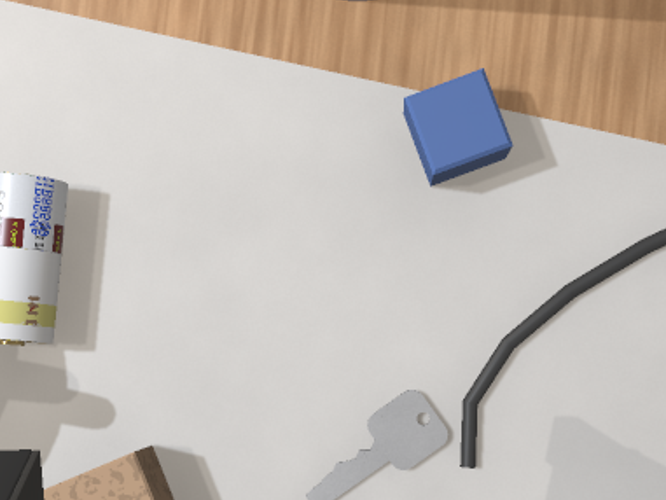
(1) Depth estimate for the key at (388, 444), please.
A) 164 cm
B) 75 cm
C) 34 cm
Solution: C) 34 cm
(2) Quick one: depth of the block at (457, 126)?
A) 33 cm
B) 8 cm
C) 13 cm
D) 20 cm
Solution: A) 33 cm
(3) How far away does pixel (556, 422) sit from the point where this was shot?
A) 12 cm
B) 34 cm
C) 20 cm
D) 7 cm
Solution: B) 34 cm
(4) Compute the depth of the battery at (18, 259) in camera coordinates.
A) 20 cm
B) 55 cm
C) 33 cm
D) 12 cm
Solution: C) 33 cm
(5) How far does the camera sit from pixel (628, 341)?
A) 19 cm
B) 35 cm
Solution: B) 35 cm
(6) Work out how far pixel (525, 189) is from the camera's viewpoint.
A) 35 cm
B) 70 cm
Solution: A) 35 cm
